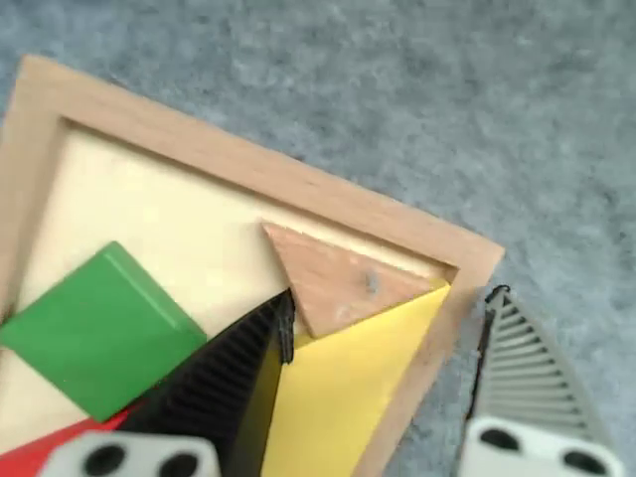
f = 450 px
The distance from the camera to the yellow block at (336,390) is 12 cm.
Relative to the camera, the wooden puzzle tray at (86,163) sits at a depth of 11 cm.
